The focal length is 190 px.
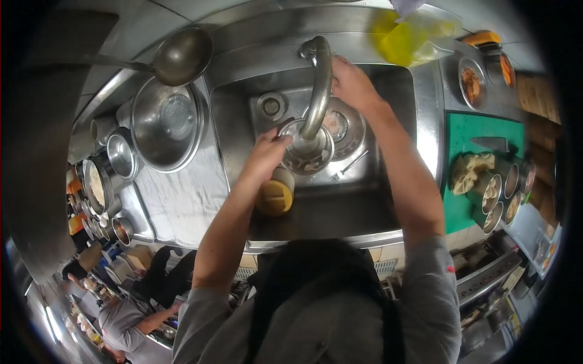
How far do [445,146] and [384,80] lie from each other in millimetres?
276

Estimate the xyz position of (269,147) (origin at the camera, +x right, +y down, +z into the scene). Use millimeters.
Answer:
(-24, -60, 352)

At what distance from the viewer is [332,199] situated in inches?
33.34

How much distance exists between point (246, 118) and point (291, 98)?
18.7 centimetres

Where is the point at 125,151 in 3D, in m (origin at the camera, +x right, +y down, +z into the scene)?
(-0.510, -0.092, 0.439)

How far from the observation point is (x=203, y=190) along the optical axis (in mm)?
509

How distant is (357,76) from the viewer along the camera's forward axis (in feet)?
0.96

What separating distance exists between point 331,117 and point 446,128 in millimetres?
394

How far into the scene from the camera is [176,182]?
20.13 inches

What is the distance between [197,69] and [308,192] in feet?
2.26

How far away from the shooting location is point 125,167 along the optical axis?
451mm

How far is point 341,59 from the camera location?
0.964ft

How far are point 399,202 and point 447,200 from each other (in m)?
0.29

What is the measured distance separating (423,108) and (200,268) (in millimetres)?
604

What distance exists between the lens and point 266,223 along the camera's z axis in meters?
0.69

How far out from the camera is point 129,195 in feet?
1.97

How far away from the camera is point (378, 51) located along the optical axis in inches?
12.56

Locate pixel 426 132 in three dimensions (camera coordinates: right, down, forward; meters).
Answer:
(0.375, -0.122, 0.369)
